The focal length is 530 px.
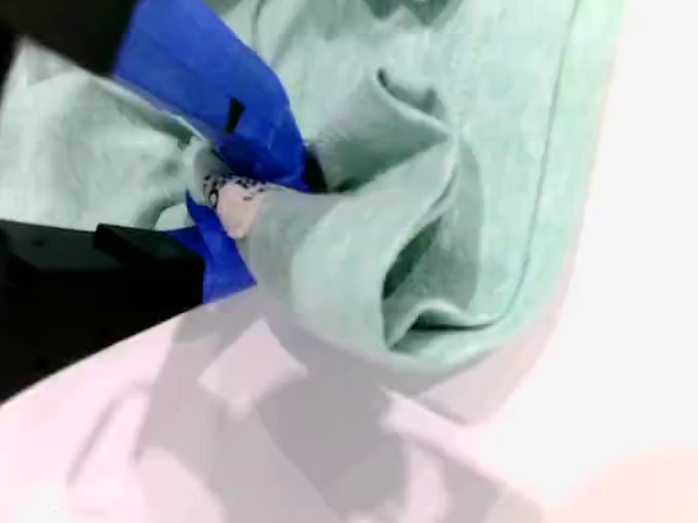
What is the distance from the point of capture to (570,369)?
0.314ft

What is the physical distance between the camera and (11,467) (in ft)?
0.579

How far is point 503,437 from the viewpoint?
3.89 inches

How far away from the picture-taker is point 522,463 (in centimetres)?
9.6

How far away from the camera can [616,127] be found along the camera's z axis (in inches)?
3.85

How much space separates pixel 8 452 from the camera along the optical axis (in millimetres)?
179

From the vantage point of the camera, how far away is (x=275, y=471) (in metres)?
0.121

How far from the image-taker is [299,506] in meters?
0.116

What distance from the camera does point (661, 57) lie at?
0.100 m
